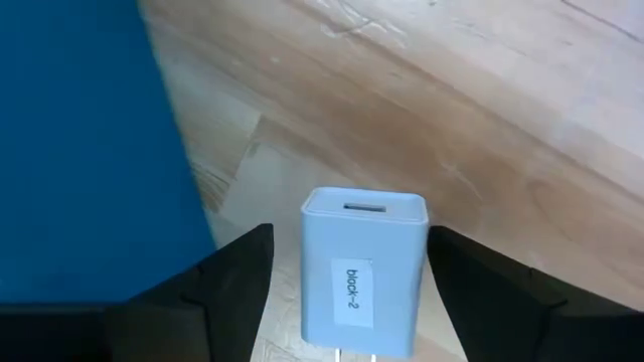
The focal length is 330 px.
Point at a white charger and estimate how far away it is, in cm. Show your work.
Pixel: (365, 225)
Edge pixels: (301, 266), (420, 277)
Size in the image = √((420 − 301)² + (277 − 266)²) = 120 px
Real size ≈ 3.2 cm
Distance from the camera = focal length × real size ÷ size in the image = 330 × 3.2 ÷ 120 = 8.8 cm
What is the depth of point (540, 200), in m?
0.093
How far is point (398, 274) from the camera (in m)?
0.087
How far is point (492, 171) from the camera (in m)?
0.094
